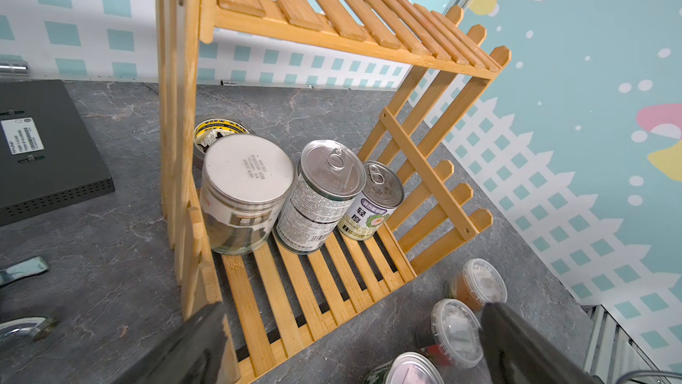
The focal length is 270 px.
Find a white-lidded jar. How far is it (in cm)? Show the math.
Pixel: (249, 170)
Edge pixels: (232, 254), (255, 135)
Size in the image = sqrt((255 - 232)**2 + (254 - 135)**2) = 121 px
Real size ~ 12.4 cm
Distance = focal length * real size / size in the image = 270 * 12.4 / 121 = 27.7 cm
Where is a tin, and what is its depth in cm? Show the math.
Pixel: (379, 199)
Edge pixels: (358, 239), (389, 168)
Size in the image = sqrt((389 - 358)**2 + (239 - 168)**2) = 77 px
Real size ~ 10.6 cm
Distance = focal length * real size / size in the image = 270 * 10.6 / 77 = 37.2 cm
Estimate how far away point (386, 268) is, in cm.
38.4
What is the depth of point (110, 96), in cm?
37.4
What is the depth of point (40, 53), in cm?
35.7
